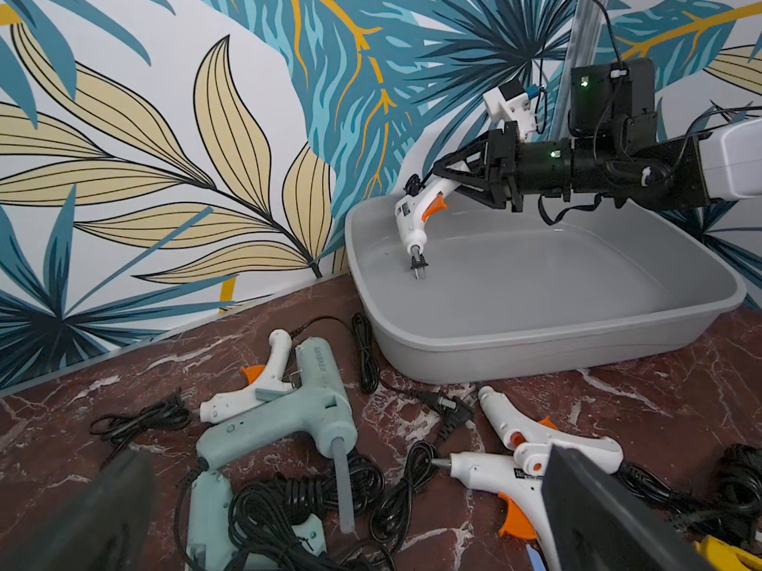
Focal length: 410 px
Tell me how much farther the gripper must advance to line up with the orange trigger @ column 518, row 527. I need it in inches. Roughly 5.8 in
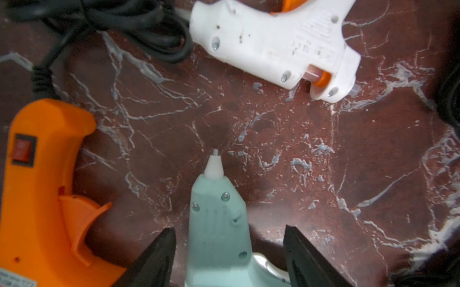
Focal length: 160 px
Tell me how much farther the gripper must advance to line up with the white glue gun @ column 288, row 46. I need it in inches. Roughly 1.7 in
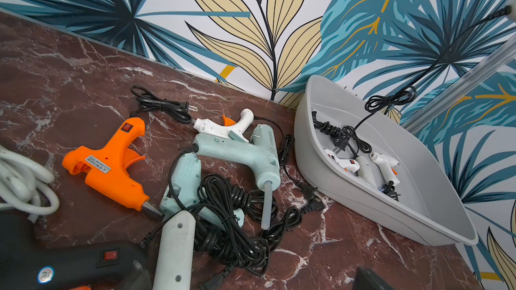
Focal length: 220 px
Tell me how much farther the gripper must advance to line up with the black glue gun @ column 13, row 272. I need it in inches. Roughly 2.0 in
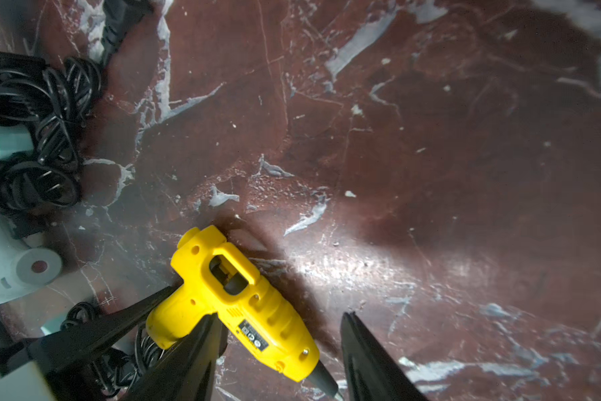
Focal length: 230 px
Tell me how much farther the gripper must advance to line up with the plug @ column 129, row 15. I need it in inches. Roughly 4.1 in
